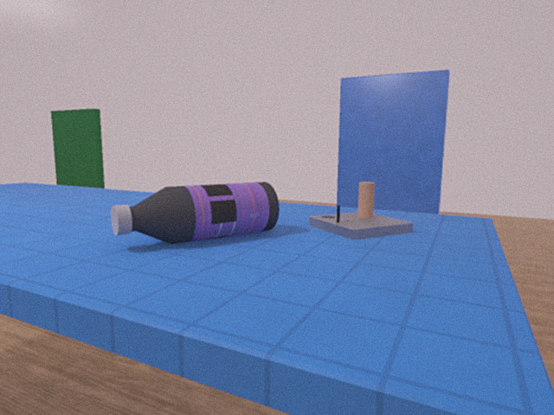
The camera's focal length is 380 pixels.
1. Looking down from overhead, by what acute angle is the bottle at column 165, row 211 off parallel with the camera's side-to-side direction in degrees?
Around 36°
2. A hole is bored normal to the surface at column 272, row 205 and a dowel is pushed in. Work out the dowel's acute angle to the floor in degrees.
Around 11°
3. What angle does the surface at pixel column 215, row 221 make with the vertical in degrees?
Around 12°
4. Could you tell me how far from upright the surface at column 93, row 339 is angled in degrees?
Around 1°
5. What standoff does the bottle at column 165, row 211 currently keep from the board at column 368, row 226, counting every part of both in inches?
Around 2.6 inches
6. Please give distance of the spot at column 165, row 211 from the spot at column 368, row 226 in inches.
Around 9.2 inches
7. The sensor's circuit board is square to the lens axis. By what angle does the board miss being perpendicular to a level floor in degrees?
Around 9°
